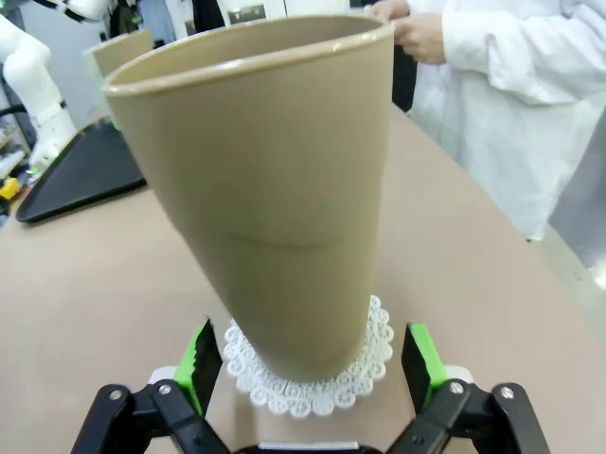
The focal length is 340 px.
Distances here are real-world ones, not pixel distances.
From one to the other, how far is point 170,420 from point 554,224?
1899mm

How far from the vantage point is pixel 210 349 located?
13.0cm

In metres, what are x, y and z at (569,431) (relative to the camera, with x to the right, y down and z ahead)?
(0.134, 0.100, 0.118)

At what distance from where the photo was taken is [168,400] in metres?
0.087

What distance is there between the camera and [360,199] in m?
0.094

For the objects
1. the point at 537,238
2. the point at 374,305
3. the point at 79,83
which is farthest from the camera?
the point at 79,83

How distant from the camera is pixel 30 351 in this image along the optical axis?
0.202 meters

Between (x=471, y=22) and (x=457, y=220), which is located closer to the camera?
(x=457, y=220)

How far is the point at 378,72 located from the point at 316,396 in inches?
5.94

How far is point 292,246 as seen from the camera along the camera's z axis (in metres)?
0.093

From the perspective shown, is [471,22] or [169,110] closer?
[169,110]

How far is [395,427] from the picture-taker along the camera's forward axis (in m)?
0.146

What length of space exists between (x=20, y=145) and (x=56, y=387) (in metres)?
3.810

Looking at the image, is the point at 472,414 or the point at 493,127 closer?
the point at 472,414

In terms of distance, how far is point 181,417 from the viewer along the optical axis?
8.0 cm

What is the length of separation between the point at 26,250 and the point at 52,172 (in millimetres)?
205

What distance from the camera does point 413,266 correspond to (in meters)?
0.220

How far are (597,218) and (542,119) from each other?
1.645m

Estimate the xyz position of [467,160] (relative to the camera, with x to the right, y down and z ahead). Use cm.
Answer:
(25.3, -12.1, 49.9)

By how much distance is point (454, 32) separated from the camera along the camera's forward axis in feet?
1.171

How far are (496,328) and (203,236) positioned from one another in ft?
0.556

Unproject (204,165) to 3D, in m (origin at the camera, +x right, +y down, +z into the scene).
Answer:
(-0.022, -0.016, 0.072)

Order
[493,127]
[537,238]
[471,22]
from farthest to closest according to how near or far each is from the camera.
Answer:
1. [537,238]
2. [493,127]
3. [471,22]
